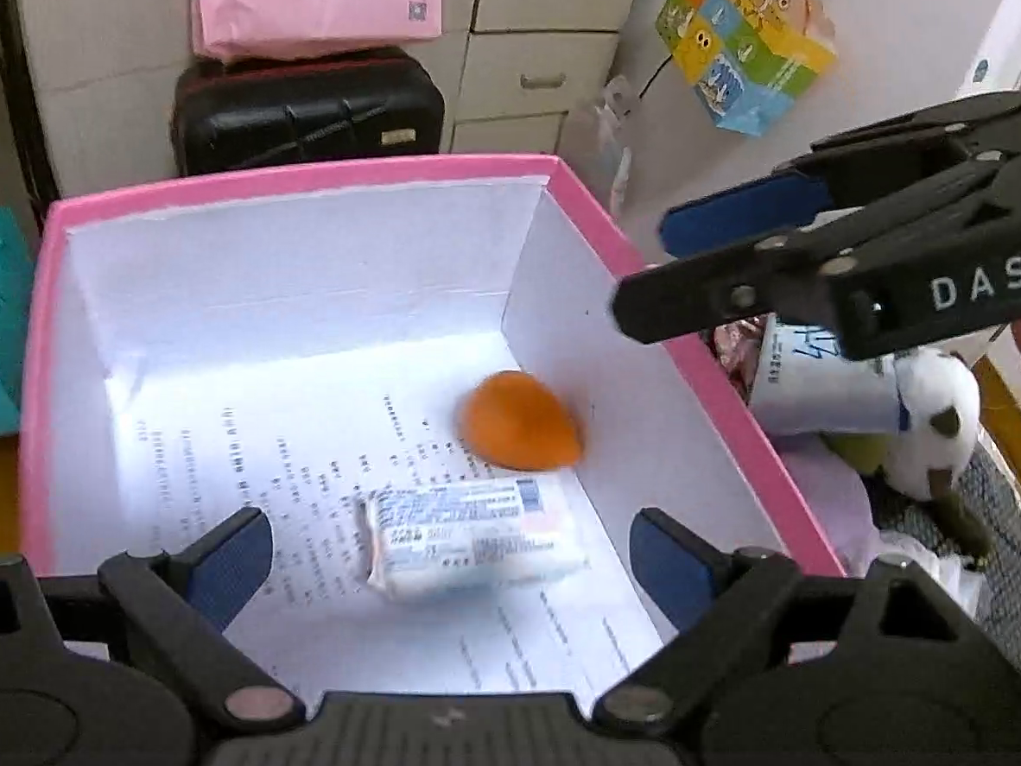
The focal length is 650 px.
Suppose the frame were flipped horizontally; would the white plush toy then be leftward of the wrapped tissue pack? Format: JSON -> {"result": "yes"}
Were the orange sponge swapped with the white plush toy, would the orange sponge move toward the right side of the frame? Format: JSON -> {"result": "yes"}
